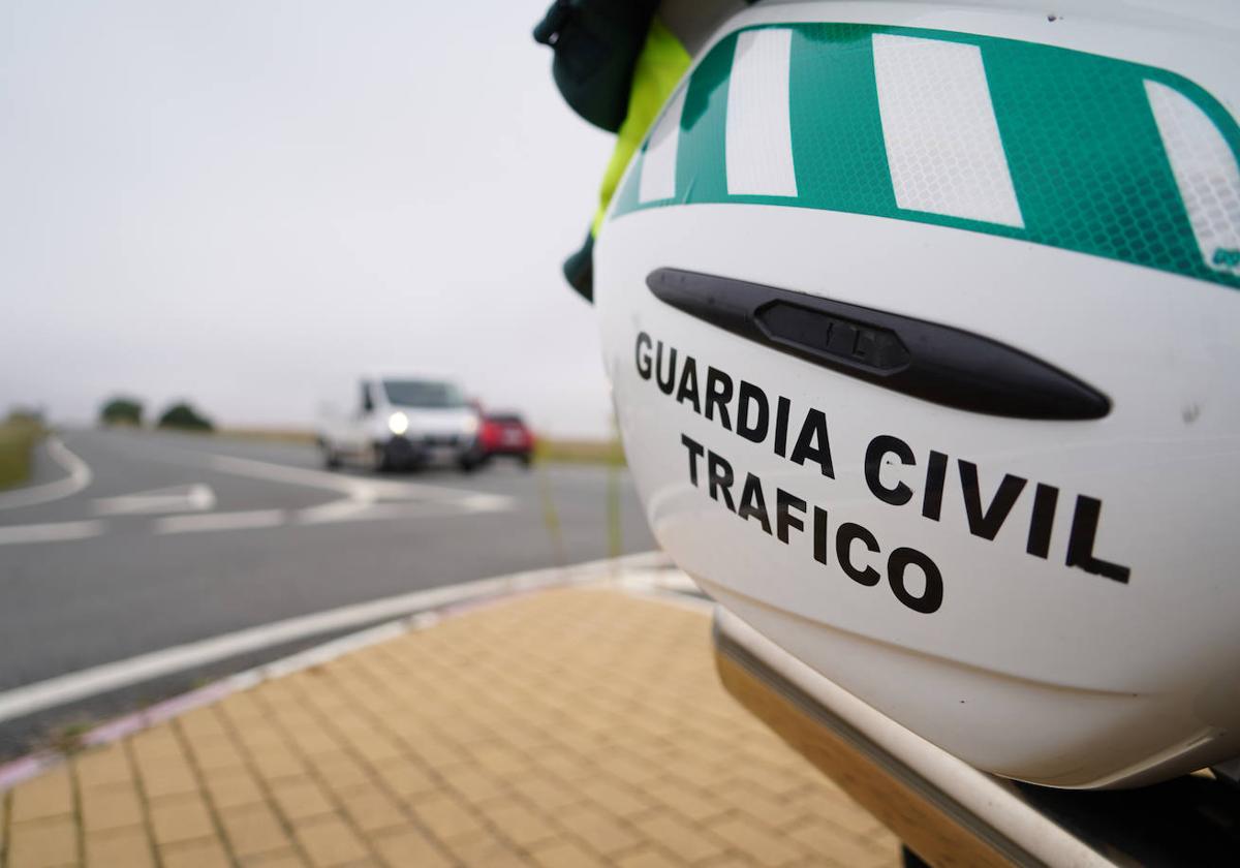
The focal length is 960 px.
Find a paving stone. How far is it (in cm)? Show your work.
Position in the image: (597, 830)
Edge pixels: (557, 812), (634, 844)
Size in pixels = √((634 - 557)² + (844 - 812)²) = 83 px
Real size ≈ 13.0 cm
Depth = focal length · real size / size in pixels = 960 · 13.0 / 83 = 150.4 cm
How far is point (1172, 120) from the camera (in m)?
0.650
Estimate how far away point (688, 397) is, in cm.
88.5
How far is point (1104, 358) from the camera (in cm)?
64.9
